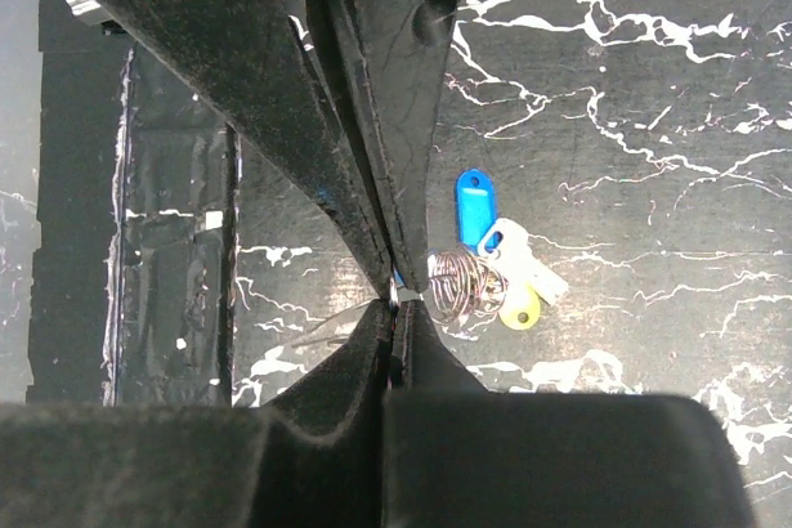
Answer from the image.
To come at the yellow-tagged key located at 522,307 from its side facing away from the gripper, should you approach it from its left or right, in the camera's view?
=> Right
Would turning the camera right reduce the error in centring the yellow-tagged key located at 522,307?
=> Yes
